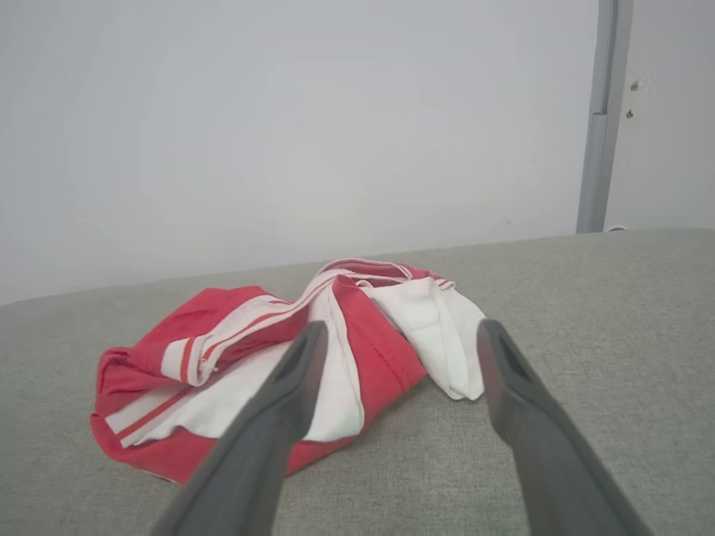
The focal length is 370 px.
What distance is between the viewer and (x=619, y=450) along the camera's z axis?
0.568ft

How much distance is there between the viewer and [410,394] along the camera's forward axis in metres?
0.23

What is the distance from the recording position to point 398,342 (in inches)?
8.10

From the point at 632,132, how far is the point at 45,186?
3.040ft

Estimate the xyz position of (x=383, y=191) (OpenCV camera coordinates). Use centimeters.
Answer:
(4.2, -11.9, 56.7)

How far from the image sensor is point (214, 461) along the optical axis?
6.7cm

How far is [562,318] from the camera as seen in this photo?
259 millimetres

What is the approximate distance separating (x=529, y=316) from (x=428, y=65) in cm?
37.2

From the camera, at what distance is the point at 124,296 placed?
0.49m

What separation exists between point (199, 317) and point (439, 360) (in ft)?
0.51

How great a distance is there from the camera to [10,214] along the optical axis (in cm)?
66.5

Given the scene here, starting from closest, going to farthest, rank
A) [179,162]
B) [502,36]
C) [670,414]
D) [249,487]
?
1. [249,487]
2. [670,414]
3. [502,36]
4. [179,162]

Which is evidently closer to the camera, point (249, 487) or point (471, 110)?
point (249, 487)

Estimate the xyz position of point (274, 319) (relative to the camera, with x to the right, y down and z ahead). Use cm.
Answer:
(-4.8, 3.0, 22.0)

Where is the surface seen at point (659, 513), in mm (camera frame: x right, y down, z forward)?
(134, 110, 146)

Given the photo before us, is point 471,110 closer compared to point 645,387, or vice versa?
point 645,387

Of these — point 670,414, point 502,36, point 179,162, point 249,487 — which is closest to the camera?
point 249,487

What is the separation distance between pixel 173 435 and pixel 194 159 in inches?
19.26

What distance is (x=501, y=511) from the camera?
0.17m

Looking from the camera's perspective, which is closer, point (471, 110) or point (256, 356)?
point (256, 356)

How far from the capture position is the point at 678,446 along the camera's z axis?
16.7 cm

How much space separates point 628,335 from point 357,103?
43.4 cm

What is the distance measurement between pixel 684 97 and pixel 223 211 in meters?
0.71
